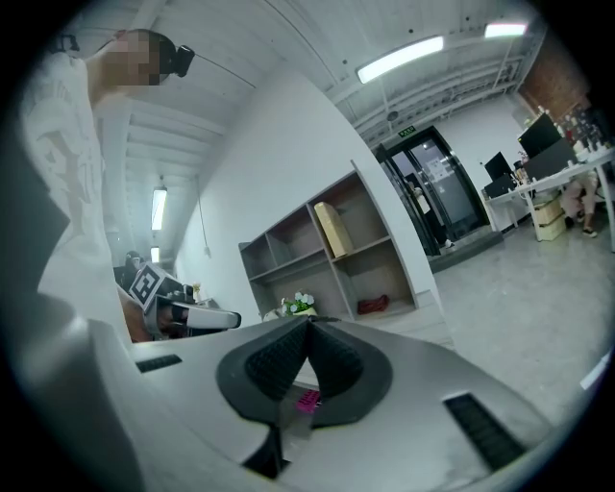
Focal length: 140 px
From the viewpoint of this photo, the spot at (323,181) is 73.0 cm away.
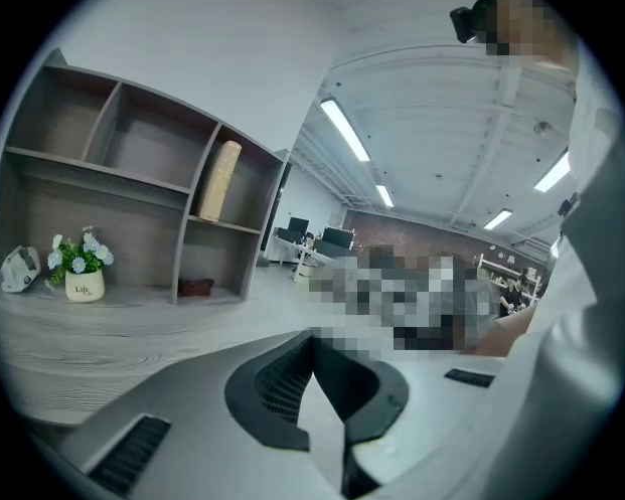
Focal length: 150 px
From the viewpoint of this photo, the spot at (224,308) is 46.7 cm away.
